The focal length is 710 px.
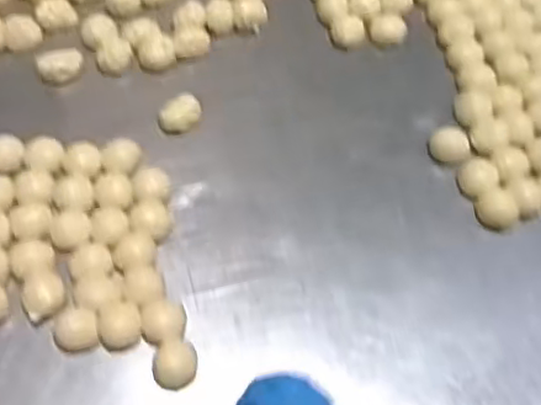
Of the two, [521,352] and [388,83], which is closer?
[521,352]

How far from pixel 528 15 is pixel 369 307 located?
0.47m

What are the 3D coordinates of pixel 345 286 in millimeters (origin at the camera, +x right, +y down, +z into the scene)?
(79, 88, 744)

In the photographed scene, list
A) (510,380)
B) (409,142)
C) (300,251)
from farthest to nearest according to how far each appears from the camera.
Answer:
(409,142) → (300,251) → (510,380)

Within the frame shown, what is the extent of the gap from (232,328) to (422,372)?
0.19 m

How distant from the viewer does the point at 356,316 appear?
0.73 metres

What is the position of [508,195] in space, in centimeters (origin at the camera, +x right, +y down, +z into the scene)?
(26.5, -0.8, 79.1)

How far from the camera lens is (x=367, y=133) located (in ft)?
2.79

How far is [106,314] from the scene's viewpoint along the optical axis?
0.69m

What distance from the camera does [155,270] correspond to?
0.73 m

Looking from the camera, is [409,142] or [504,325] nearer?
[504,325]

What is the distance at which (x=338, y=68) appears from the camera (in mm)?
895

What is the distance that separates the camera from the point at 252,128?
84.0 cm

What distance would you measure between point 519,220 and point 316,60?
0.32 m

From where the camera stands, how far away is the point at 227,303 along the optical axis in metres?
0.73

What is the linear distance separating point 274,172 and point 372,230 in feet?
0.43

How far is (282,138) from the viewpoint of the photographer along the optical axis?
83.8 cm

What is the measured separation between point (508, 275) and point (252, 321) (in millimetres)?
278

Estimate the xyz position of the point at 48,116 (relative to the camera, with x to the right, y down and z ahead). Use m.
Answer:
(-0.287, -0.111, 0.914)

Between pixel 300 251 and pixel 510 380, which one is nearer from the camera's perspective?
pixel 510 380

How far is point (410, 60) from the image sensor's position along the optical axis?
90.2 centimetres

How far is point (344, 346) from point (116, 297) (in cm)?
23.5

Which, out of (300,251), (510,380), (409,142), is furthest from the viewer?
(409,142)
